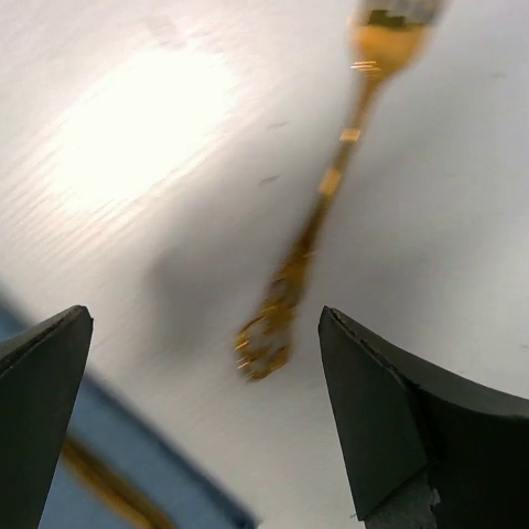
Straight-line range from the fingertips to the gold fork near x=390, y=30: 5.1 inches.
The sideways correction needed to align the end effector with the bright glare is 0.9 inches left.
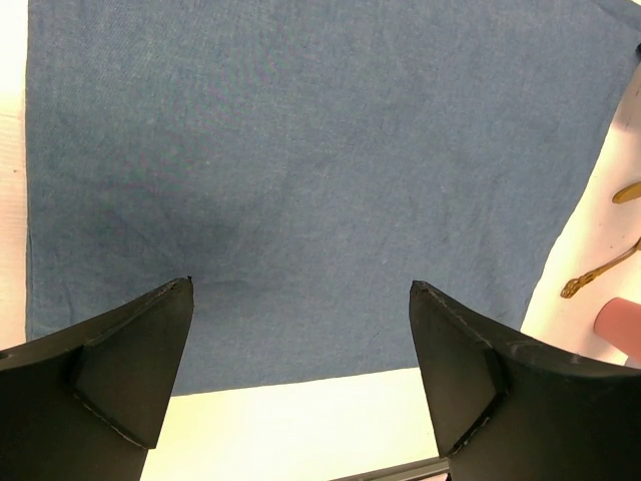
Straight-line range from the fingertips to the cloth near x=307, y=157: 5.8 inches.
